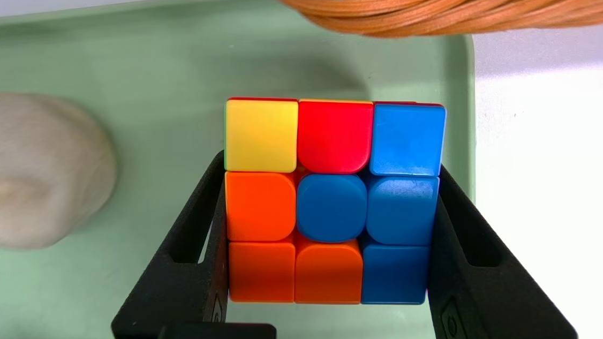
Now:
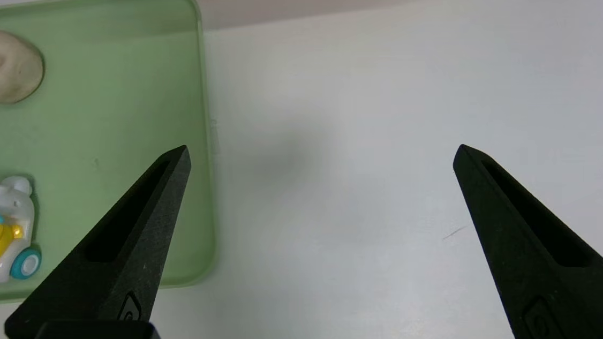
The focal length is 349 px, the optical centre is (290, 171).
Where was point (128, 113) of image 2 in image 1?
hidden
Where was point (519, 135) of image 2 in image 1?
out of view
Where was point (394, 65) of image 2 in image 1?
out of view
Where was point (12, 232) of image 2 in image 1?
out of view
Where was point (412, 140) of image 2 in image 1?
out of view
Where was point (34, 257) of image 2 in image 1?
out of view
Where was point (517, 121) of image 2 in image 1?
out of view
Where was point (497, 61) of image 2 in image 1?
out of view
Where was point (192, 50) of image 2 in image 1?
hidden
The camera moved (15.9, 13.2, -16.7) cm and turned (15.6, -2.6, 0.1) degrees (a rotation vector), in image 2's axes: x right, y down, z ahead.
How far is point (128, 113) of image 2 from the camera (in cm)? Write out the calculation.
Match in image 1: hidden, so can't triangulate
Estimated depth: about 31.5 cm
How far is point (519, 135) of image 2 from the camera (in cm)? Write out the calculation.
Match in image 1: out of view, so can't triangulate
Estimated depth: about 29.7 cm
